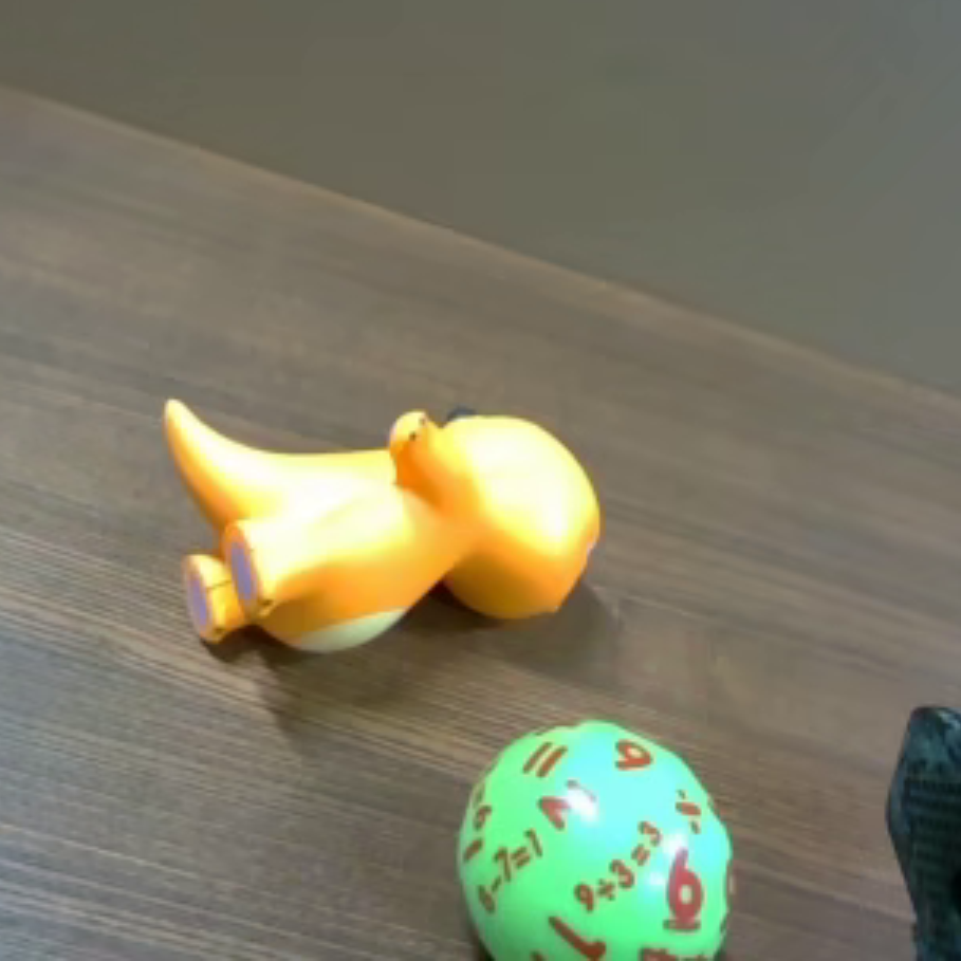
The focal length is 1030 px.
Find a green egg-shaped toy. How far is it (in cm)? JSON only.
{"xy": [597, 854], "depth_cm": 22.5}
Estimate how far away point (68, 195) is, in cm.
53.5
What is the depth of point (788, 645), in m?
0.40
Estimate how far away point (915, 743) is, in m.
0.09
